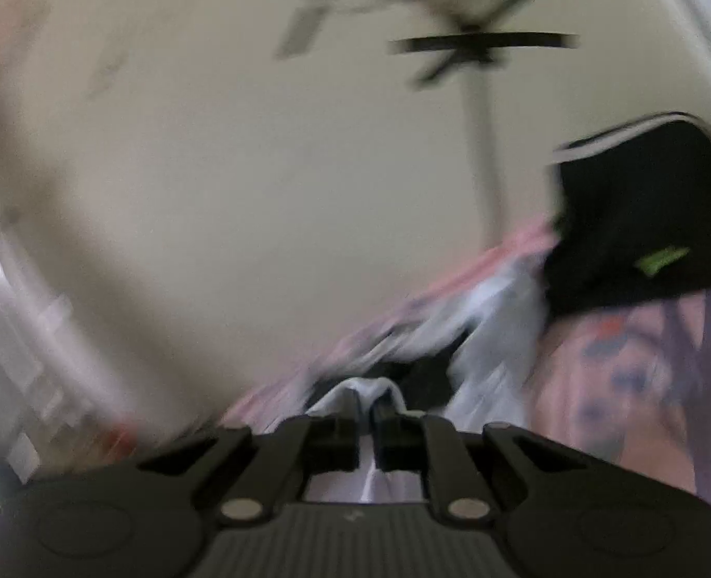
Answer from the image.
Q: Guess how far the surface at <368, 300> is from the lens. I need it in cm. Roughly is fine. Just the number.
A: 65
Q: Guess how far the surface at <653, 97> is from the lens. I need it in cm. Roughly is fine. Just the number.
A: 33
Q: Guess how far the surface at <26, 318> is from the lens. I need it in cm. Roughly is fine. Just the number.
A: 91
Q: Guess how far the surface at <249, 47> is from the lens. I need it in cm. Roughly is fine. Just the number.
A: 48
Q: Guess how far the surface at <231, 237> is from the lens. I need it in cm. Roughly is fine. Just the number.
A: 68
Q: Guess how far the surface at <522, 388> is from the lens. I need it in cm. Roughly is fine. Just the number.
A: 26
